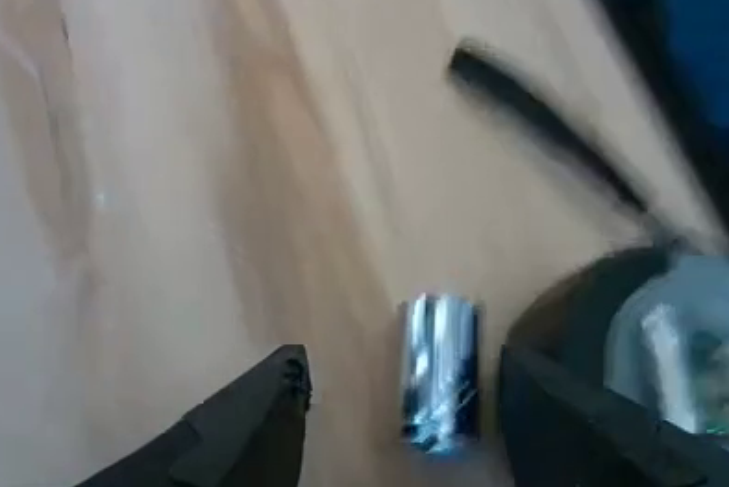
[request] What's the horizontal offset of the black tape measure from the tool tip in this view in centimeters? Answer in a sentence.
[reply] Seen from the wrist camera, the black tape measure is offset from the fingertips by 5.1cm to the right.
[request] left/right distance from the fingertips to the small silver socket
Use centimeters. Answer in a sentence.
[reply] The TCP must translate sideways to align with the small silver socket, by 0.5cm to the right.
